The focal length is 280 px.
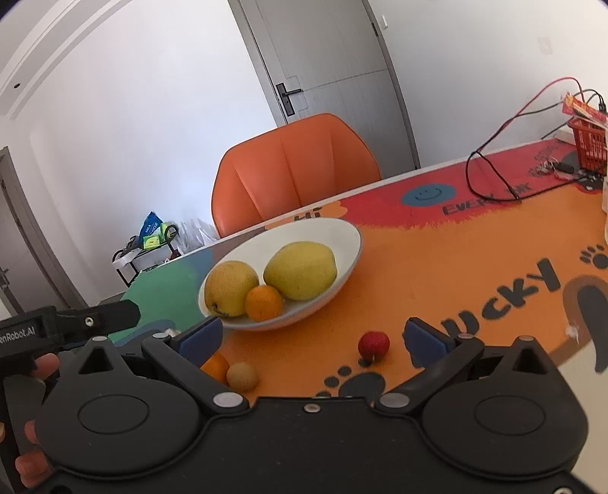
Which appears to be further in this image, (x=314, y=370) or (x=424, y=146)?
(x=424, y=146)

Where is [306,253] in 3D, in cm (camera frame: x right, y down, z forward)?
(-0.6, 0.3, 27.9)

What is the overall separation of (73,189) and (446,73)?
9.342 feet

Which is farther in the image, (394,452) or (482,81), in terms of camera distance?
(482,81)

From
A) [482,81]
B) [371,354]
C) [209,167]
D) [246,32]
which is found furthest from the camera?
[209,167]

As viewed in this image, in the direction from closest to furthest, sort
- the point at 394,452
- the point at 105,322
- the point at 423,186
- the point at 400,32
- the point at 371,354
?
the point at 394,452 → the point at 105,322 → the point at 371,354 → the point at 423,186 → the point at 400,32

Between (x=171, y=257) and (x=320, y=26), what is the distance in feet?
6.385

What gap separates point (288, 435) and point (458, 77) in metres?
1.365

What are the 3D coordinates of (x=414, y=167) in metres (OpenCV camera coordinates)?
(0.764, -0.621, 1.953)

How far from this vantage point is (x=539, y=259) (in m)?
0.223

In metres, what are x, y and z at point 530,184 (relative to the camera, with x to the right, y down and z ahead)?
(0.349, -0.105, 0.345)

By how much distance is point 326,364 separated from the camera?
0.227 metres

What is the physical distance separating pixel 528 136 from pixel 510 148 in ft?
1.229

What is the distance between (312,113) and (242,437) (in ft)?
6.367

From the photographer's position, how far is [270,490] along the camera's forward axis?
1.28 inches

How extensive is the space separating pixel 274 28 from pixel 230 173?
4.580ft

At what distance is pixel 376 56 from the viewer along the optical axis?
155.9cm

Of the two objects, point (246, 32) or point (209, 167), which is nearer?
point (246, 32)

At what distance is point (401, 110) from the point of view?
1.744 metres

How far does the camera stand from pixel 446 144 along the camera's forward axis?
1370 millimetres

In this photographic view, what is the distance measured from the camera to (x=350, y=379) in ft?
0.675

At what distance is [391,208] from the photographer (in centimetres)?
43.6

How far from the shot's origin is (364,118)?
177.3cm
